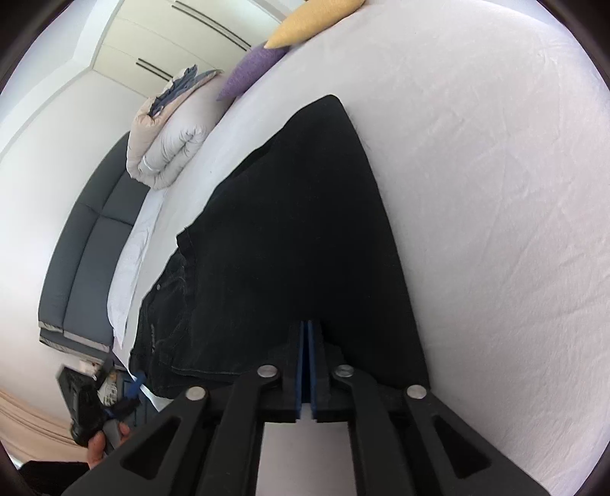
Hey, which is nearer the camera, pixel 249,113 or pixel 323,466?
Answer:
pixel 323,466
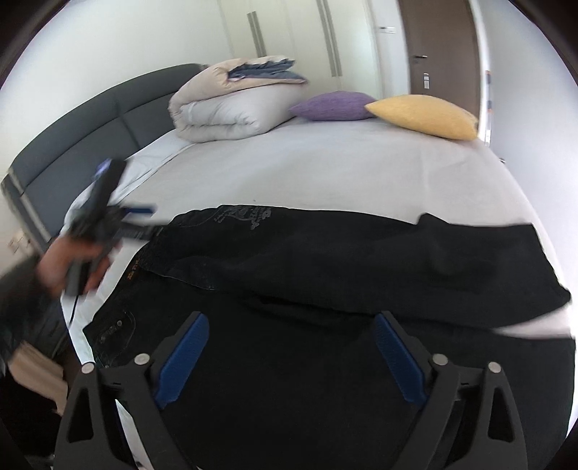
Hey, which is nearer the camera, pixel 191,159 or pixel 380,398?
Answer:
pixel 380,398
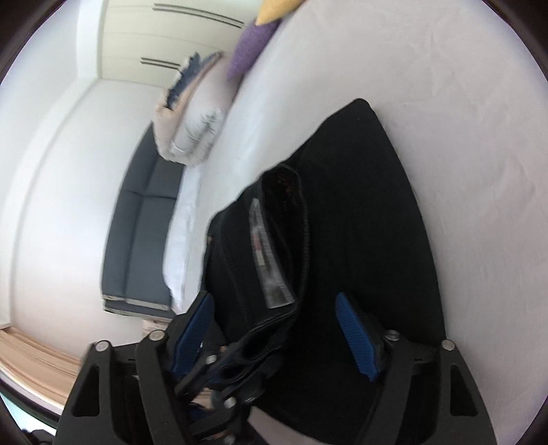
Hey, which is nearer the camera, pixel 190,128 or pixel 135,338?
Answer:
pixel 190,128
